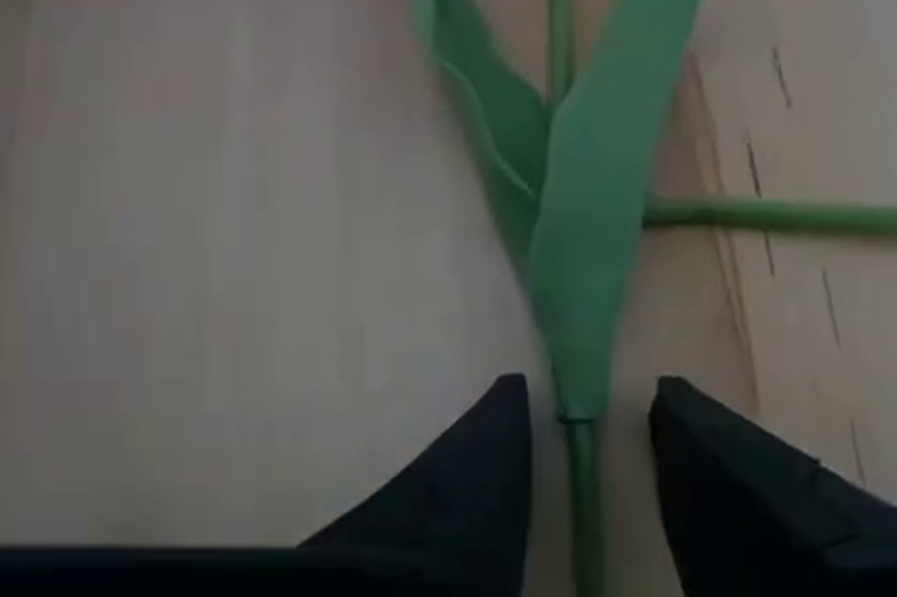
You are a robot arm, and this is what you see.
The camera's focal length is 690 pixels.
What depth would a depth sensor at the camera report for the leaf located at column 617, row 106? A rough figure will do.
About 5 inches.
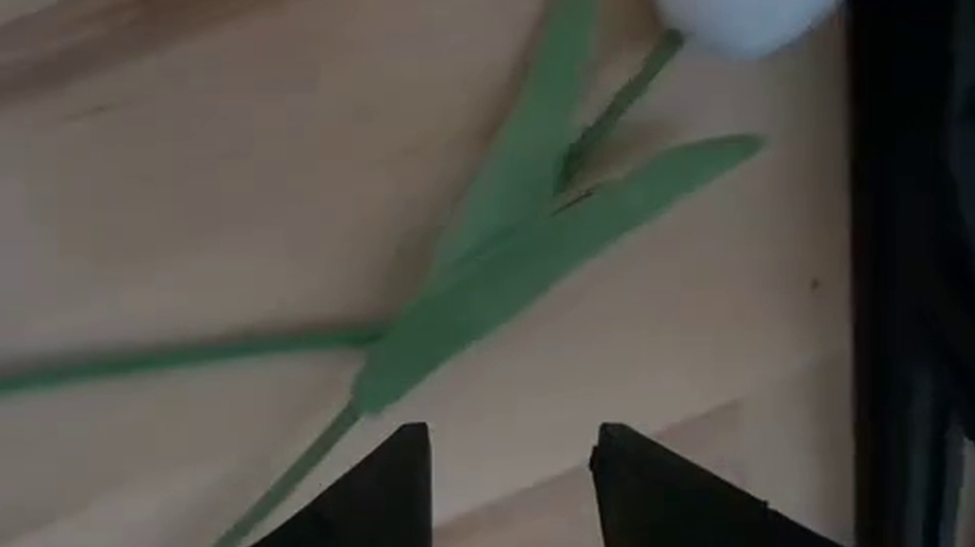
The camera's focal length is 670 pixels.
What depth would a depth sensor at the camera report for the leaf located at column 453, row 318? A rough figure will do.
About 6 inches.
